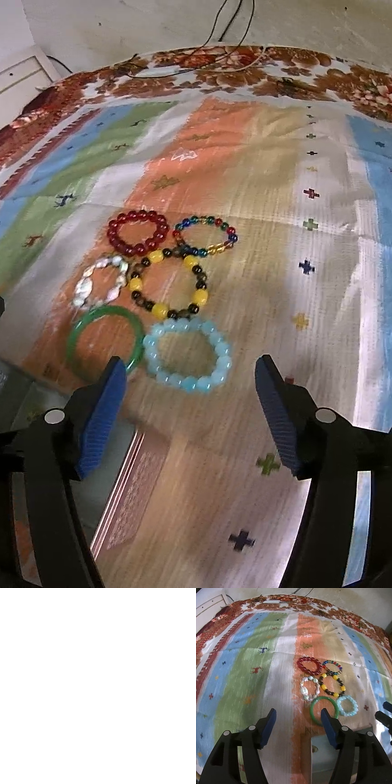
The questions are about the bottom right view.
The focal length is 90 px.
Need depth of the surface at (316, 615) from the camera. A rough figure will do. Reply in plain English.
From the viewpoint of this photo, the surface at (316, 615) is 49 centimetres away.

How far from the camera would you say the surface at (232, 726) is? A rough figure will do. Reply in plain English.
From the viewpoint of this photo, the surface at (232, 726) is 15 centimetres away.

Which lies at a shorter distance from the camera: the surface at (352, 688) or the surface at (324, 631)? Reply in plain English.
The surface at (352, 688) and the surface at (324, 631) differ in depth, and the closer of them is the surface at (352, 688).

Tell me if the surface at (275, 735) is farther away than the surface at (324, 617).
No.

distance the surface at (232, 726) and the surface at (316, 615)
A rough figure will do. Reply in plain English.
The distance separating the surface at (232, 726) and the surface at (316, 615) is roughly 73 centimetres.

Give the depth of the surface at (256, 686) relative to the camera. A rough figure will do. Reply in plain English.
The distance from the camera to the surface at (256, 686) comes out to 21 centimetres.

